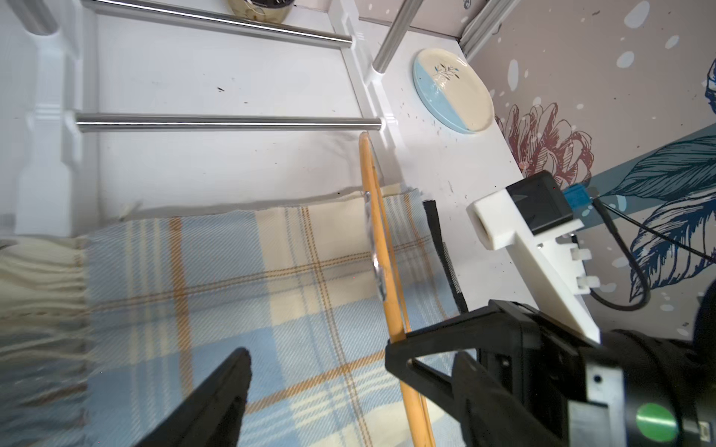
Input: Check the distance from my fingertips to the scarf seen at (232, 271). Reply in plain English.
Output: The scarf seen at (232, 271) is 18.9 cm away.
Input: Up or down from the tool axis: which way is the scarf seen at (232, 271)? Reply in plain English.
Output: The gripper should go down.
